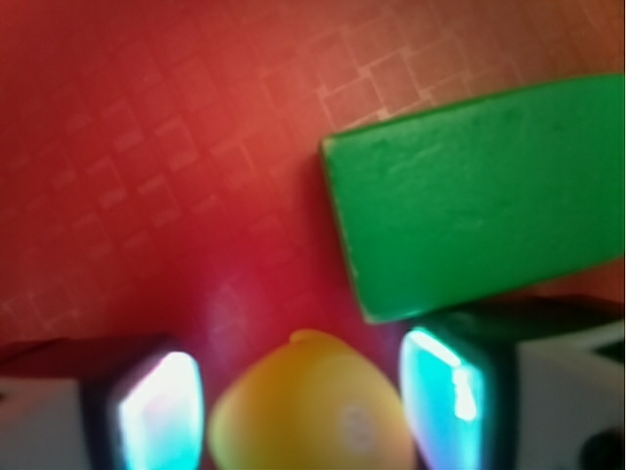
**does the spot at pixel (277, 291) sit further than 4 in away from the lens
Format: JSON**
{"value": false}

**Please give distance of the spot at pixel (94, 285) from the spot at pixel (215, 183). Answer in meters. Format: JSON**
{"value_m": 0.03}

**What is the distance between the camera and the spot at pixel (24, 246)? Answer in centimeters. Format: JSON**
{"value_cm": 7}

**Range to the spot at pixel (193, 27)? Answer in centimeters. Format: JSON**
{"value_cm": 6}

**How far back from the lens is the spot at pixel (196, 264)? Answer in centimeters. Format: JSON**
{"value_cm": 7}

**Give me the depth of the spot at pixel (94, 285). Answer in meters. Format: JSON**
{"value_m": 0.07}

